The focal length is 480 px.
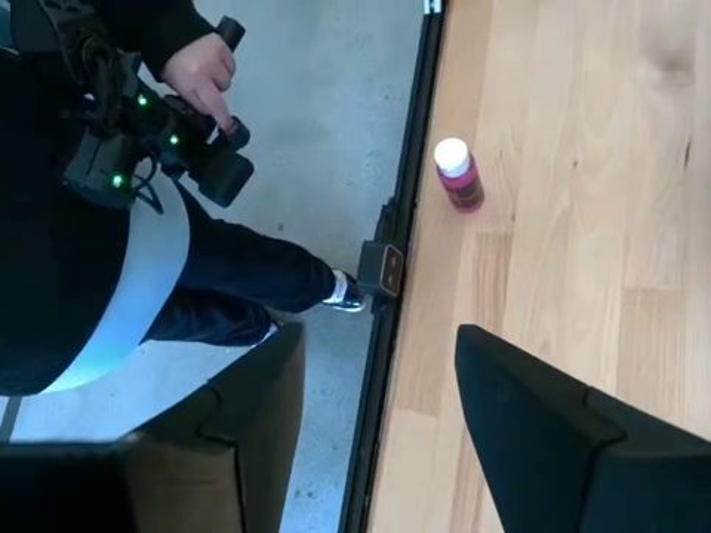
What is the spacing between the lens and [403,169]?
0.518 meters

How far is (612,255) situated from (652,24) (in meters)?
0.233

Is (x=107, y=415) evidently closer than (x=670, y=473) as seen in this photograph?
No

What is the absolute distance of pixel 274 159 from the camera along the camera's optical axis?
1.639 m

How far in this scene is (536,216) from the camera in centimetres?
46.0

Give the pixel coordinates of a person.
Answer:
(33, 222)

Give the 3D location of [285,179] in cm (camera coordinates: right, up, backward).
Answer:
(-23.7, 29.0, -160.3)

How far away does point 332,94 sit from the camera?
1626mm

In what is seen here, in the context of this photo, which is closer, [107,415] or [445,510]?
[445,510]

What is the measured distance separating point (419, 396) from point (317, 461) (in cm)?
98.3

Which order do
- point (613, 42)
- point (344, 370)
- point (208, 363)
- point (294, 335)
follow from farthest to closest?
point (208, 363) > point (344, 370) > point (613, 42) > point (294, 335)

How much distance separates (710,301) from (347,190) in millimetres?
1193

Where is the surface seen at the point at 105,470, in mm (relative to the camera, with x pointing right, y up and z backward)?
(-18, -15, -34)

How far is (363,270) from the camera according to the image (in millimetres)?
446

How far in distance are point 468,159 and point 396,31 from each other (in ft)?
4.535

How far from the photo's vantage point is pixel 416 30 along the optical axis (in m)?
1.571

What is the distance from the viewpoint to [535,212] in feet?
1.512

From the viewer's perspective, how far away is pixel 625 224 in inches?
16.94
